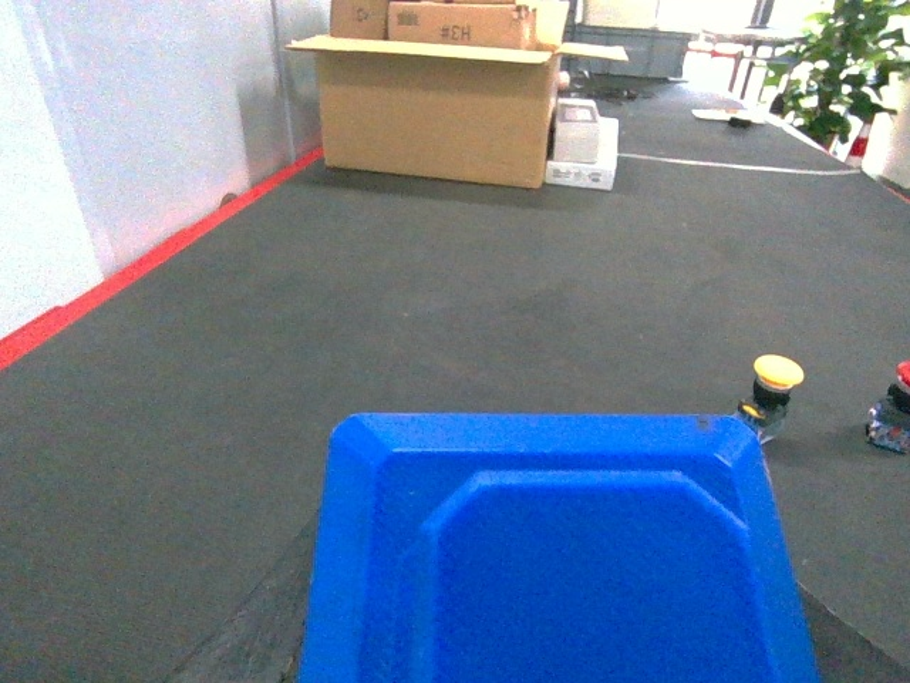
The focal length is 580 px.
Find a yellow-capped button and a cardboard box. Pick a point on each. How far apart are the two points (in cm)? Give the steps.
Yellow-capped button: at (782, 373), depth ≈ 48.7 cm
Cardboard box: at (475, 32), depth ≈ 104.4 cm
Difference in the image plane ≈ 65.9 cm
Depth difference = 104.4 - 48.7 = 55.7 cm
Distance = sqrt(difference in the image plane^2 + depth difference^2) = sqrt(65.9^2 + 55.7^2) = 86.3 cm
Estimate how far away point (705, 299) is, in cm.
78.6
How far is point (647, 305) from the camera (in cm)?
75.9
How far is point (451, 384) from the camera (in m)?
0.591
